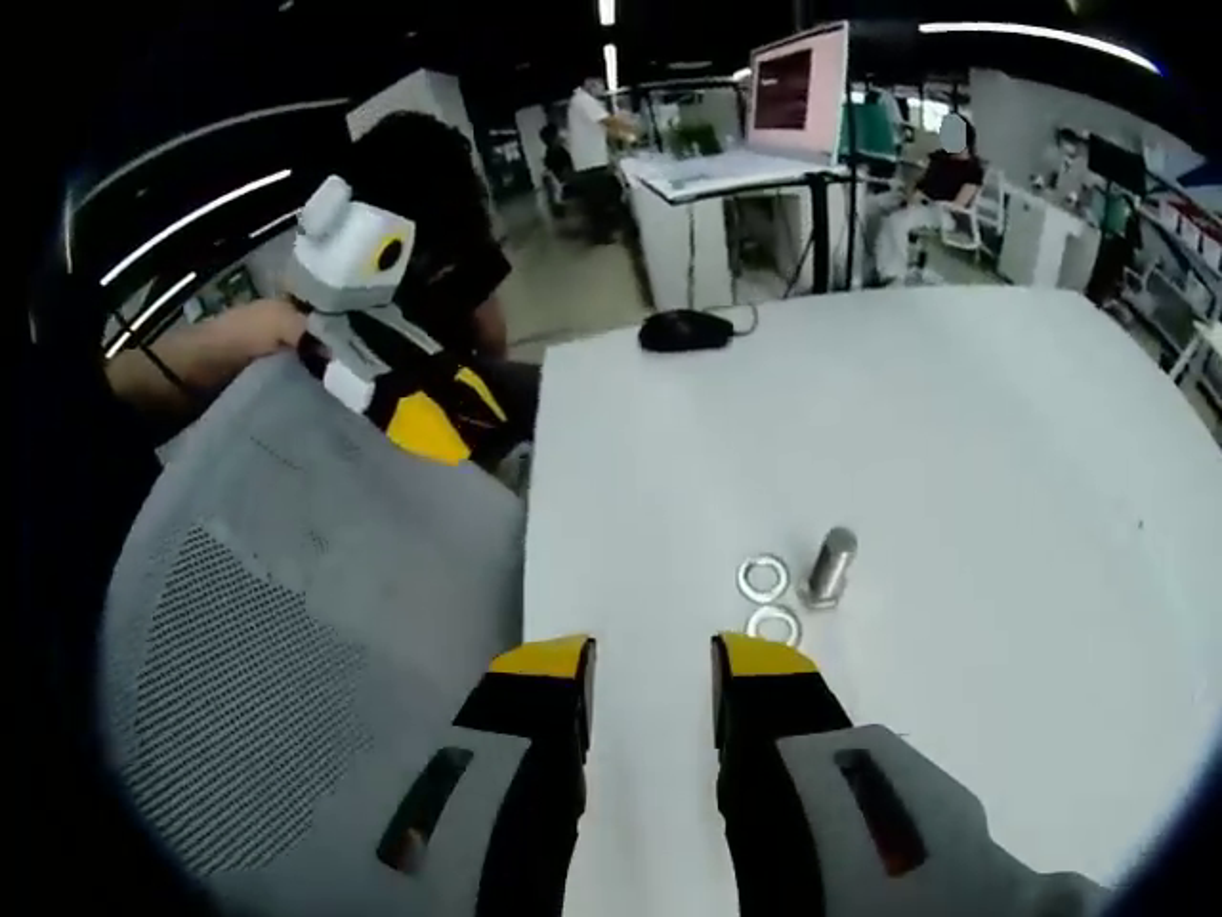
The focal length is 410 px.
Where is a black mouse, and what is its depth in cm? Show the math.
Position in the image: (684, 329)
Edge pixels: (640, 331), (732, 331)
Apparent span = 732 - 640 = 92 px
Physical span: about 10.7 cm
Distance from the camera = focal length * physical span / apparent span = 410 * 10.7 / 92 = 47.7 cm
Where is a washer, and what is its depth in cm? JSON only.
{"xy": [766, 562], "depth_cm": 25.9}
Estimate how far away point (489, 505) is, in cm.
31.5
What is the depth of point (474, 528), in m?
0.293
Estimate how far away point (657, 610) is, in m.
0.253
